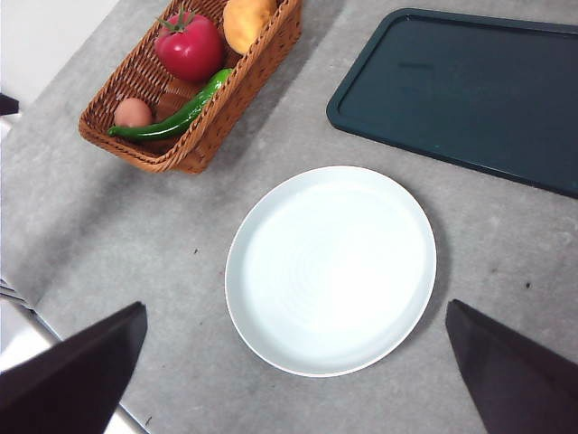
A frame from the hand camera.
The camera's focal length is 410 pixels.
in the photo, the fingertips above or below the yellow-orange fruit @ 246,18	below
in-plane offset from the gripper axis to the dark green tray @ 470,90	right by 162 millimeters, then up by 43 millimeters
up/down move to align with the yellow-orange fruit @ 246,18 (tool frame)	up by 112 millimeters
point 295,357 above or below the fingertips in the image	below
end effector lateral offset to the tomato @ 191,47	left by 123 millimeters
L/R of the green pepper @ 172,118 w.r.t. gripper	left
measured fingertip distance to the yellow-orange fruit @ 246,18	425 millimeters
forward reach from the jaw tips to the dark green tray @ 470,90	294 millimeters
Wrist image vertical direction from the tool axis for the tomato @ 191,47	up
